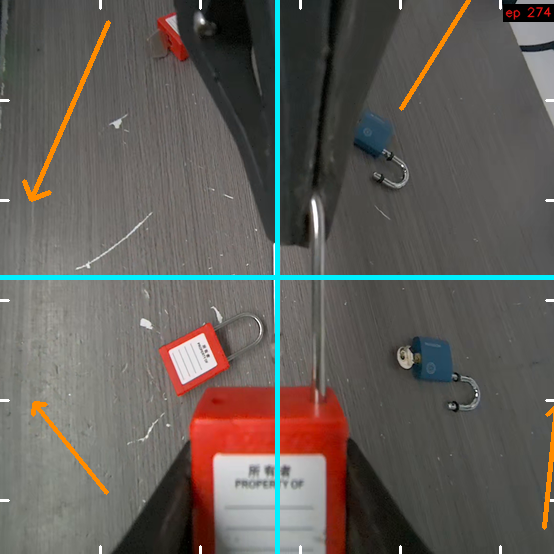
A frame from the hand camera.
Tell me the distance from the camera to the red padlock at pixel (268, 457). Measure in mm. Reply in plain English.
Maybe 76 mm.
